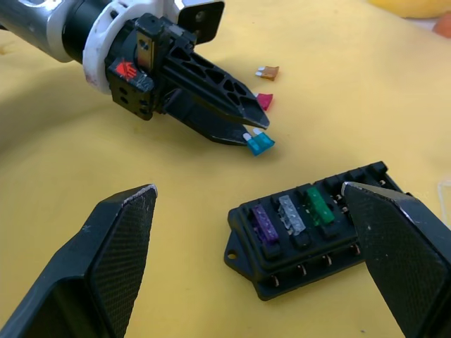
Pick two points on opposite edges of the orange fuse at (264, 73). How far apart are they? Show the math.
Real size ≈ 2.1 cm
Endpoints: (256, 73), (277, 73)
Size in pixels = 277 − 256 = 21 px
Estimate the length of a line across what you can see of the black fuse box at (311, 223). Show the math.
Real size ≈ 5.1 cm
Endpoints: (296, 186), (331, 273)
Size in pixels = √((331 − 296)² + (273 − 186)²) = 94 px
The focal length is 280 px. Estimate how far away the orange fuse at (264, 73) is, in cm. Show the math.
Distance from the camera = focal length × real size ÷ size in pixels = 280 × 2.1 ÷ 21 = 28.0 cm
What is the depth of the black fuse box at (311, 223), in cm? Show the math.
Distance from the camera = focal length × real size ÷ size in pixels = 280 × 5.1 ÷ 94 = 15.2 cm
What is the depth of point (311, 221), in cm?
15.2
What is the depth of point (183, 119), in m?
0.219
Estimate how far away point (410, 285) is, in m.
0.068
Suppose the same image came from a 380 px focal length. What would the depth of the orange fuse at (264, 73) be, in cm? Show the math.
Distance from the camera = focal length × real size ÷ size in pixels = 380 × 2.1 ÷ 21 = 38.0 cm
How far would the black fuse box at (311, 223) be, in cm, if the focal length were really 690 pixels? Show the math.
Distance from the camera = focal length × real size ÷ size in pixels = 690 × 5.1 ÷ 94 = 37.4 cm
